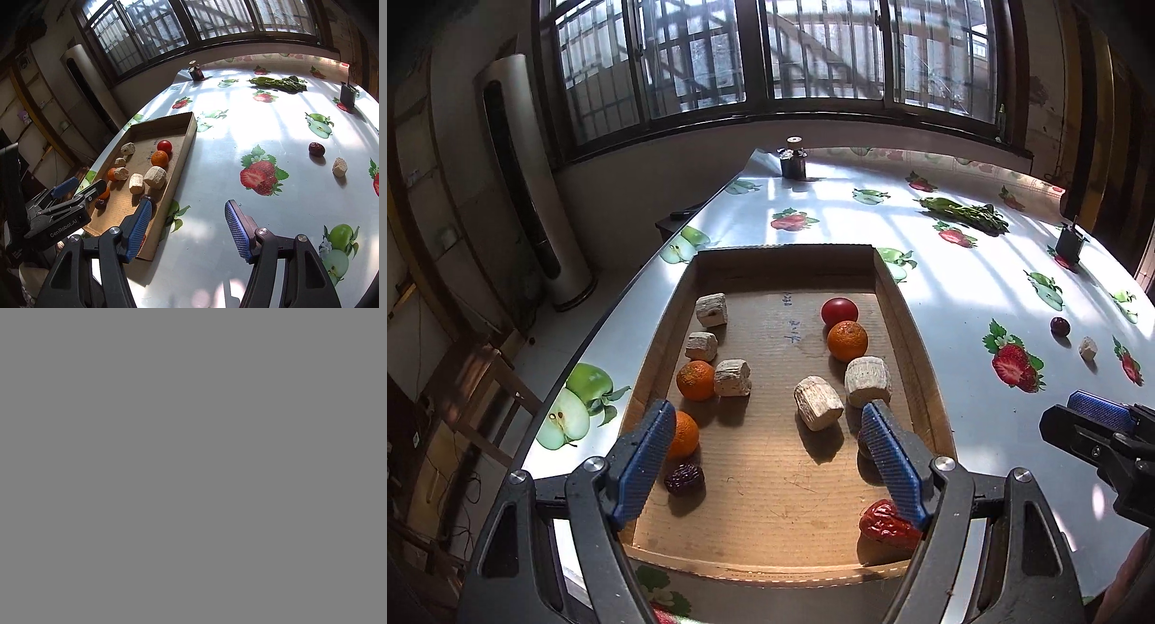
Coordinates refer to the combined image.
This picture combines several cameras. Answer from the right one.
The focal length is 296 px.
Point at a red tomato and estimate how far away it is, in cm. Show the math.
Position in the image: (839, 310)
Endpoints: (821, 317), (856, 306)
Span in pixels = √((856 − 821)² + (317 − 306)²) = 37 px
Real span ≈ 3.2 cm
Depth = focal length × real span / span in pixels = 296 × 3.2 / 37 = 25.6 cm
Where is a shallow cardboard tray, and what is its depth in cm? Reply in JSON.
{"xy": [901, 308], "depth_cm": 23.6}
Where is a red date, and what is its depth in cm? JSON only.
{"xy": [887, 521], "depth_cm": 12.4}
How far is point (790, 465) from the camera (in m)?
0.178
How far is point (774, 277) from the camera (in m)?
0.326
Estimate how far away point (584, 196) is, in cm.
143.7
